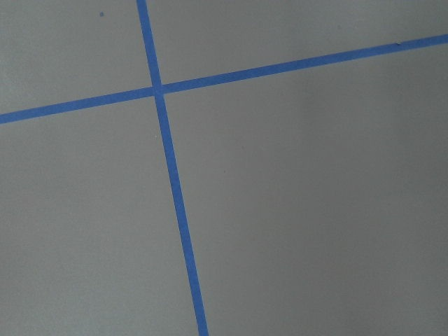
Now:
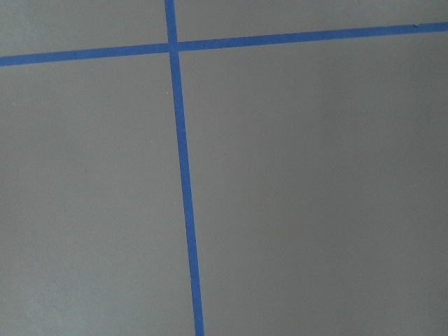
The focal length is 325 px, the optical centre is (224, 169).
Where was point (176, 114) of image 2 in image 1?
[166, 156]
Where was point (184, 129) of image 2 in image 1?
[176, 171]
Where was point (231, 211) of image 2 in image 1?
[232, 249]
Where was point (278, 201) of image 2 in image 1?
[280, 234]
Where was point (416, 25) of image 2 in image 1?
[399, 43]
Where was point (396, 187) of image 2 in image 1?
[399, 207]
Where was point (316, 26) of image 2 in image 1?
[299, 55]
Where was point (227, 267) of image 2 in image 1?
[234, 309]
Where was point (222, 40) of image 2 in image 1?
[206, 78]
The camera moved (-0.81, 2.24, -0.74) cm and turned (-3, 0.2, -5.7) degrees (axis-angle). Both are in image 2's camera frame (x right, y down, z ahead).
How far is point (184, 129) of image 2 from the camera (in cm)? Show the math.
Same point in image 1: (176, 171)
Lens distortion: small
With the camera's turn undone = (176, 171) rotated by (3, -0.2, 5.7) degrees = (176, 149)
Parallax in y = 149 − 129 = 20 px
Pixels from centre = 149 − 169 = -20 px
Depth = (focal length × move down − pixels from centre × move ahead) / parallax = (325 × 2.24 − (-20) × (-0.74)) / 20 = (728 − 14.8) / 20 = 713.2 / 20 = 35.7 cm
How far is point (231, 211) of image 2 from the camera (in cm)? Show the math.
Same point in image 1: (232, 249)
Lens distortion: small
With the camera's turn undone = (232, 249) rotated by (3, -0.2, 5.7) degrees = (224, 232)
Parallax in y = 232 − 211 = 21 px
Pixels from centre = 232 − 169 = 63 px
Depth = (focal length × move down − pixels from centre × move ahead) / parallax = (325 × 2.24 − 63 × (-0.74)) / 21 = (728 − (-46.62)) / 21 = 774.62 / 21 = 36.9 cm
